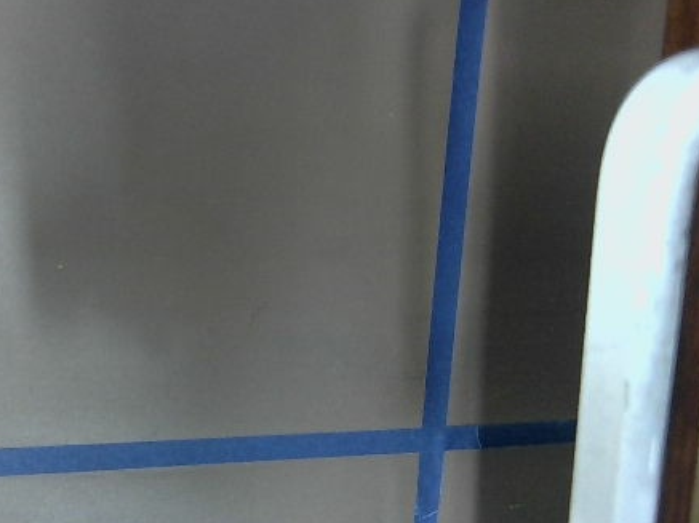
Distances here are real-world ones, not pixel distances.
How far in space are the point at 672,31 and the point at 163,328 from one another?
0.689ft

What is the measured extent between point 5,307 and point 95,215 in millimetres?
41

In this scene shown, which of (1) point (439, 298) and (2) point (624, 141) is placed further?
(1) point (439, 298)

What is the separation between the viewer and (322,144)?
0.25 meters

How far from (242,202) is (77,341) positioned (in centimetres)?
7.1

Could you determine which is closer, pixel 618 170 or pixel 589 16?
pixel 618 170

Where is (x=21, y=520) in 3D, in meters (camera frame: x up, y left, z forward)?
(-0.088, 0.111, 0.244)

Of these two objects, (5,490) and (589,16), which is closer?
(5,490)

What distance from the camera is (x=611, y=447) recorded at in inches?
5.37

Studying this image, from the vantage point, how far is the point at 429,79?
0.26 m

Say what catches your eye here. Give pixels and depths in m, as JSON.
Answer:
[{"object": "silver handle", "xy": [632, 368], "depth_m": 0.133}]

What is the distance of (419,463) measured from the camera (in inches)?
11.26

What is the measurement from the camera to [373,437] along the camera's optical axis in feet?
0.91

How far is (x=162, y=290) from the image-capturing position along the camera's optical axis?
0.24 meters

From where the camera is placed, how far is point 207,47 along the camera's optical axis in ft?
0.76

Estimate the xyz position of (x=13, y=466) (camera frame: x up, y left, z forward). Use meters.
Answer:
(-0.068, 0.112, 0.239)

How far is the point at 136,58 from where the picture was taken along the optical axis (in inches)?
8.86

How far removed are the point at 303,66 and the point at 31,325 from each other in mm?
121
